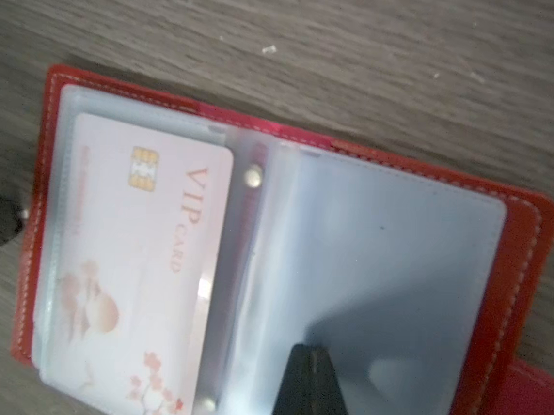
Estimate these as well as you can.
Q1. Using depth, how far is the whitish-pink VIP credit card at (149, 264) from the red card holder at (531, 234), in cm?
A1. roughly 10.6 centimetres

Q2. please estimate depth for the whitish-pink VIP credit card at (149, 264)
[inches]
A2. roughly 3.8 inches

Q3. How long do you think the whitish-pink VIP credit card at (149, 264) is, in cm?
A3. roughly 8.8 centimetres

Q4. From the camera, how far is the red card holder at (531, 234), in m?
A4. roughly 0.082 metres

